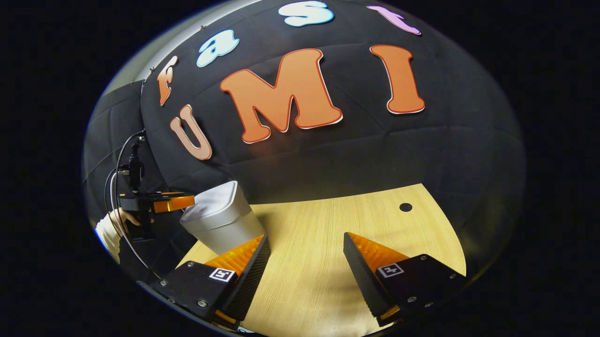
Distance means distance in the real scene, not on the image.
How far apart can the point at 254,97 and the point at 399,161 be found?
575 millimetres

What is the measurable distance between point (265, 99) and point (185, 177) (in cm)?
68.3

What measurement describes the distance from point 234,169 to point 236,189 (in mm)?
229

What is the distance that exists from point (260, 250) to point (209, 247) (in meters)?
0.447

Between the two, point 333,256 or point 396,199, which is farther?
point 396,199

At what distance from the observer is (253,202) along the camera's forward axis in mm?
749

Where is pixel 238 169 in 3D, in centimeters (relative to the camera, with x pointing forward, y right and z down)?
(61.2, -26.5, -1.6)

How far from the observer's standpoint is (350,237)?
0.127 m

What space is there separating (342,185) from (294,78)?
1.550 ft

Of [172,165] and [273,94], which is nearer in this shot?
[273,94]

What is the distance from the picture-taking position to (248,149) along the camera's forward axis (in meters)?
0.547

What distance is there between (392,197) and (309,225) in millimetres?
377

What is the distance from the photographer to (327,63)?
0.329m

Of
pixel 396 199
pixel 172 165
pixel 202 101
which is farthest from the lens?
pixel 172 165

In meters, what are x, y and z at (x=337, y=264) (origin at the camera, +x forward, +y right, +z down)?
(0.363, 0.110, 0.312)

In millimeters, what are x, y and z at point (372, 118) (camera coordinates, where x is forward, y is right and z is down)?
(414, 230, -195)

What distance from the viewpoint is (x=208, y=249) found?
493 mm

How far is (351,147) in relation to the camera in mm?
485

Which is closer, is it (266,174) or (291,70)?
(291,70)

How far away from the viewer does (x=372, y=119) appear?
0.415 m

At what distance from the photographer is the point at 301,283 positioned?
0.321m

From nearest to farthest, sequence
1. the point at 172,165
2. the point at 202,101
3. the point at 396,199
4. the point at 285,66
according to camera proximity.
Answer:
the point at 285,66 → the point at 202,101 → the point at 396,199 → the point at 172,165

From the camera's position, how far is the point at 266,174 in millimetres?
610
